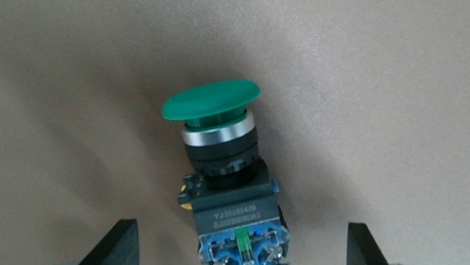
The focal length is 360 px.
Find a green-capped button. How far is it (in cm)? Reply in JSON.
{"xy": [217, 103], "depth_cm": 13.0}
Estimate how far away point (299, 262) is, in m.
0.176
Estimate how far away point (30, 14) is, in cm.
14.4
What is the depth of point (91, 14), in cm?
14.7
